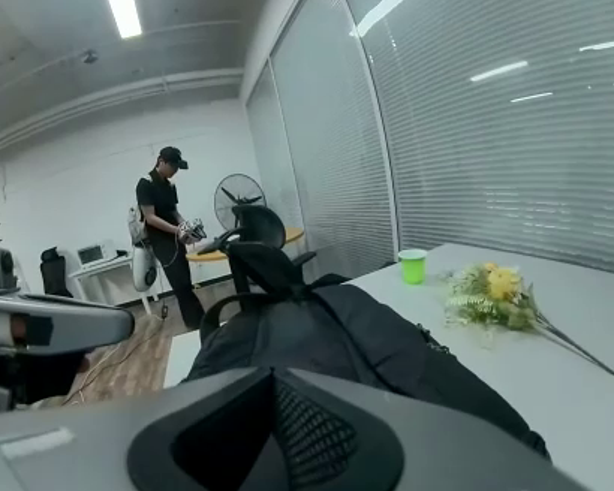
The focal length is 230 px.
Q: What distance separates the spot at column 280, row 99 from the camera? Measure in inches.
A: 73.4in
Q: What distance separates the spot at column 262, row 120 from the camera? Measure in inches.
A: 92.8in
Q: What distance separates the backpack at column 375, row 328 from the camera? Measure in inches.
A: 11.9in
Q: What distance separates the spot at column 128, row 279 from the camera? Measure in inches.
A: 95.5in
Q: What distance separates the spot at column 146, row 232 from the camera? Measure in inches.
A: 60.8in
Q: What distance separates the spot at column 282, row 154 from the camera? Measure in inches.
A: 83.8in
